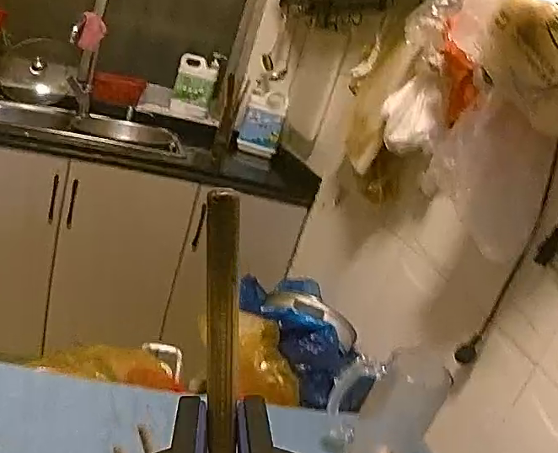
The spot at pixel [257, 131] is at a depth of 72.0in.
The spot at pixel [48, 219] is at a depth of 53.1in.
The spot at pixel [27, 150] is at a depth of 50.0in.
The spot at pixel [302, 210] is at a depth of 61.0in.
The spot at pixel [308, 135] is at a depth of 64.9in.
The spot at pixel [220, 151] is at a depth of 67.9in.
